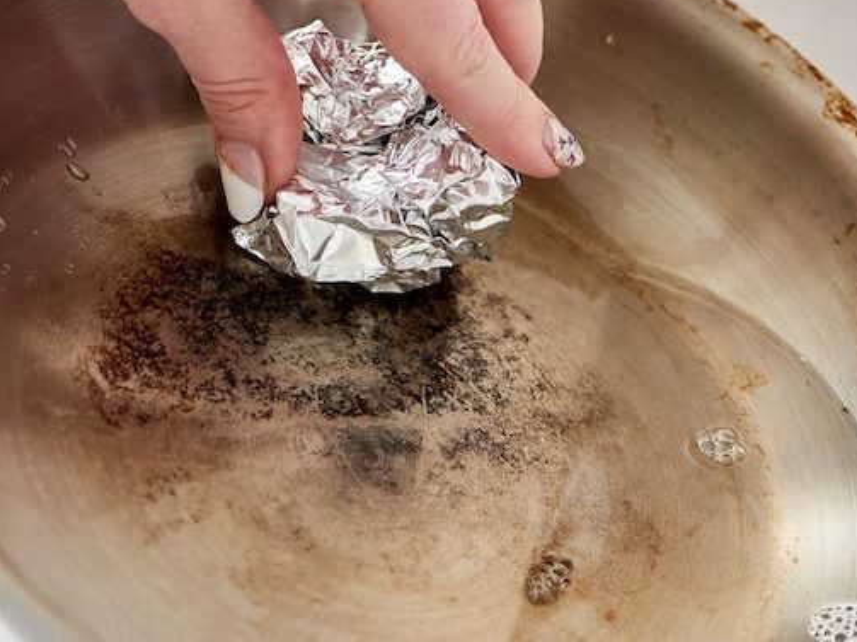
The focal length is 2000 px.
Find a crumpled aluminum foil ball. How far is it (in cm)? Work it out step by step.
Position in the image: (375, 177)
Opposite edges: (293, 31), (437, 280)
Size in pixels = sqrt((437 - 293)**2 + (280 - 31)**2) = 288 px
Physical size ~ 6.2 cm
Distance = focal length * physical size / size in pixels = 2000 * 6.2 / 288 = 43.1 cm
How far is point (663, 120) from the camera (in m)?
0.47
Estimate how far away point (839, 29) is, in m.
0.51
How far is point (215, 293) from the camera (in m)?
0.43
